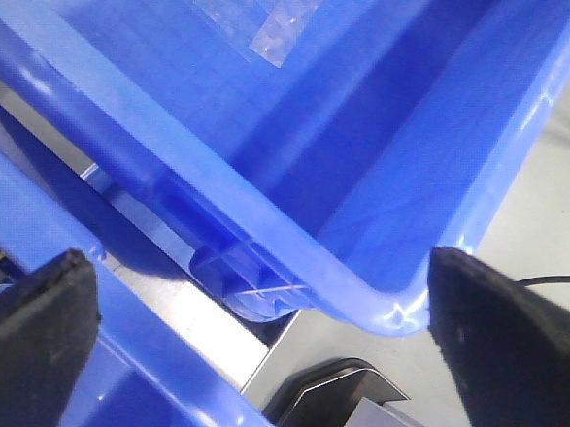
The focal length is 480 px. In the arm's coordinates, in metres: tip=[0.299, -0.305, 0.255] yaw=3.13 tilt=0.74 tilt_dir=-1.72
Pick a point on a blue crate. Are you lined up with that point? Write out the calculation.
Blue crate: pixel (324, 120)
Going straight down, the gripper lands at: (209, 341)
Offset right in the image: about 0.083 m
Offset up in the image: about 0.168 m
Image right, in the arm's axes = (cos(yaw), sin(yaw)) = (cos(3.13), sin(3.13)) = (-1.000, 0.012)
Image up, in the arm's axes = (-sin(yaw), cos(yaw)) = (-0.012, -1.000)
Move = offset right * image right + offset up * image up = 0.083 * (-1.000, 0.012) + 0.168 * (-0.012, -1.000) = (-0.085, -0.167) m
Target = tip + move = (0.299, -0.305) + (-0.085, -0.167) = (0.214, -0.472) m
Length of the move = sqrt((-0.085)^2 + (-0.167)^2) = 0.187 m
Lined up (within 0.02 m)? 0.187 >= 0.02, so no
